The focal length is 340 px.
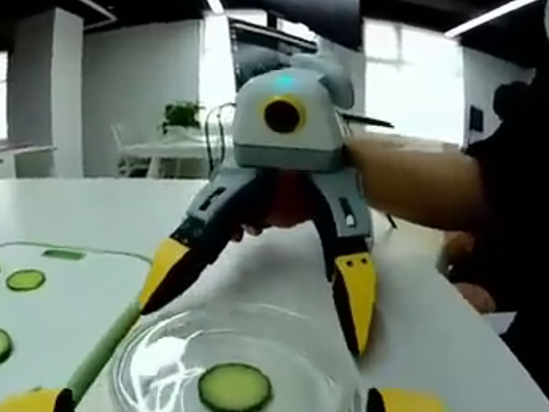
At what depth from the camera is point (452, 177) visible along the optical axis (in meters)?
0.329

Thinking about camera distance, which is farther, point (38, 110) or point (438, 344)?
point (38, 110)

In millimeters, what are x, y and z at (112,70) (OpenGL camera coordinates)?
(-2298, 2048, -4254)

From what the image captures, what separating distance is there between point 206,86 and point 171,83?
0.503m

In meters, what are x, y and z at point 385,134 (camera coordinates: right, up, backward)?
(1.590, 1.010, -4.509)

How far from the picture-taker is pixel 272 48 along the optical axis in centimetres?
89.0

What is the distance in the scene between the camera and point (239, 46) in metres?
0.818

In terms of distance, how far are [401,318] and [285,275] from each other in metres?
0.101

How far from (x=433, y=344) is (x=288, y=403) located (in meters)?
0.105

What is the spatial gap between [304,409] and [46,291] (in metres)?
0.186

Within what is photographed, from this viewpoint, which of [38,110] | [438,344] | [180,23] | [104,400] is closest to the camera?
[104,400]

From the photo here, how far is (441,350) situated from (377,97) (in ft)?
15.571

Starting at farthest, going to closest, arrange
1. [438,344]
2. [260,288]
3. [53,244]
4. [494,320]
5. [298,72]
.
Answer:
[494,320], [53,244], [260,288], [298,72], [438,344]

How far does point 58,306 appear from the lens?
6.88 inches

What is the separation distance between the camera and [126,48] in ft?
13.801

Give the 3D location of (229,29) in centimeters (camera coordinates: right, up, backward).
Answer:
(-10.0, 46.7, -79.6)

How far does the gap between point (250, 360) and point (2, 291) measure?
0.184 m

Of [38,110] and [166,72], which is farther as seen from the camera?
[166,72]

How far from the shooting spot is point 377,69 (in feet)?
14.294

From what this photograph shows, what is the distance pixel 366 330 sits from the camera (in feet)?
0.533

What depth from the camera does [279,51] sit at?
904 millimetres

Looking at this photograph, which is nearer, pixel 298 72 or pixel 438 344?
pixel 438 344

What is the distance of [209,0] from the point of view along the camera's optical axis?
3.591 meters
